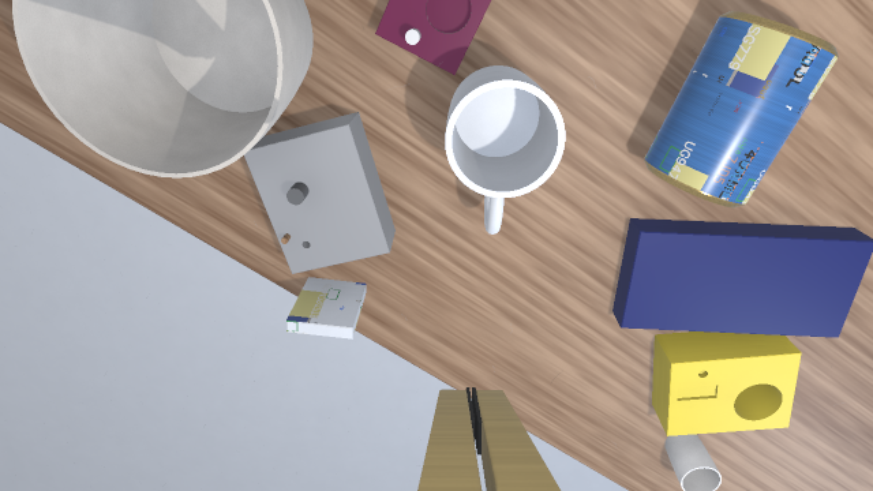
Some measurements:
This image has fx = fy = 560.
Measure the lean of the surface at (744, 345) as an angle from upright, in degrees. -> approx. 0 deg
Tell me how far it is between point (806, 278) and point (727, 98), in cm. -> approx. 18.4 centimetres
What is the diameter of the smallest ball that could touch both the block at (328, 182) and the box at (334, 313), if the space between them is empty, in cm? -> approx. 2.5 centimetres
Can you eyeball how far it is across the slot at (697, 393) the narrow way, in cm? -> approx. 1.3 centimetres
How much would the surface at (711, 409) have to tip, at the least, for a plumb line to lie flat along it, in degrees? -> approx. 90 deg
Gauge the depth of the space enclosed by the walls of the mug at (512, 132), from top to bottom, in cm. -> approx. 7.5 centimetres
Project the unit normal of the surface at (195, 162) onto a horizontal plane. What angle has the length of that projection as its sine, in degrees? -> approx. 87 deg
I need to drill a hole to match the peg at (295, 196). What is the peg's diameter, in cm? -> approx. 1.2 centimetres
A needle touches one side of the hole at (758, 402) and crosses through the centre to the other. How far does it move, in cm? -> approx. 3.9 centimetres
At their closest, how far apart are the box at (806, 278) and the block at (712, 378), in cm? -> approx. 0.7 centimetres
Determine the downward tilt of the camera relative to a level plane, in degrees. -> approx. 65 deg
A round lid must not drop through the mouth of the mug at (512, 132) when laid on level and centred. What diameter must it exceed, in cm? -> approx. 6.5 centimetres
